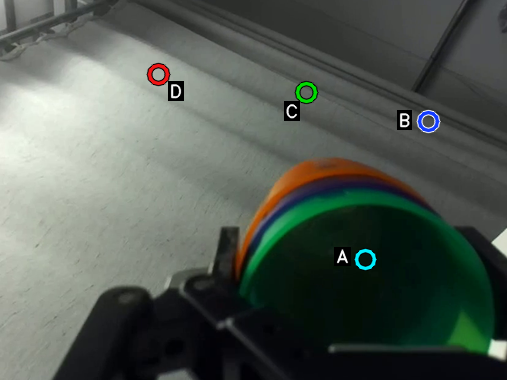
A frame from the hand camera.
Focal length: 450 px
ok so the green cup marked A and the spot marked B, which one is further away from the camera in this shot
spot marked B
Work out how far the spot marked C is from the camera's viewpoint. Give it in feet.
6.8
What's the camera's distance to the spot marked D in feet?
6.2
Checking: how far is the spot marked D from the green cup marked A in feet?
6.0
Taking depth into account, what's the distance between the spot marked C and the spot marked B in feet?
2.0
